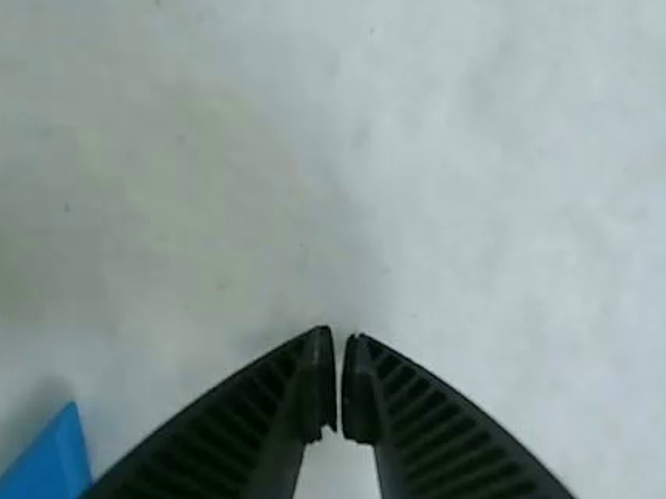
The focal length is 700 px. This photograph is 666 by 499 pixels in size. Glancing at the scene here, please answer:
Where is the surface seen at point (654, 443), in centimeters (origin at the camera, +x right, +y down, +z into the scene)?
(5.8, 3.5, 12.3)

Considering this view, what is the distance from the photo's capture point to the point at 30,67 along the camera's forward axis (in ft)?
0.36

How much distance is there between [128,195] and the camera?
11.6 cm

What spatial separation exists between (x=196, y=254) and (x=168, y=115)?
2.3 cm

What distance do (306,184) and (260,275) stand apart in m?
0.02

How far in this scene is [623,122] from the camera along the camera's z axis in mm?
104

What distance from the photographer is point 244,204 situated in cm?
11.5

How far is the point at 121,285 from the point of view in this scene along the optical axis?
12.2cm

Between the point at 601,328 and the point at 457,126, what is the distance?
4.3cm

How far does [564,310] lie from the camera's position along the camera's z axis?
11.6 centimetres

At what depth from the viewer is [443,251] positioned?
0.11 meters

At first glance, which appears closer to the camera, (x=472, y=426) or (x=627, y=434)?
(x=472, y=426)

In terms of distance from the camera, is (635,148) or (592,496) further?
(592,496)

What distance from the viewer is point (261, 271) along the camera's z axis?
0.389ft

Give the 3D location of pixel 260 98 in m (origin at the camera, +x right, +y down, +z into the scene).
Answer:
(-0.011, -0.023, 0.108)

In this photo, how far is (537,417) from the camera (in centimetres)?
12.4

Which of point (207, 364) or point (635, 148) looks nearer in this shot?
point (635, 148)

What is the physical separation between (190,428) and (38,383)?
1.92 inches

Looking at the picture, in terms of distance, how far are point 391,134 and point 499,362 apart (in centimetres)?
4.4

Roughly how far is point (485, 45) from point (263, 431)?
64 millimetres

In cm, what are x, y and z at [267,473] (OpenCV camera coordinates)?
(-0.8, 2.9, 9.1)
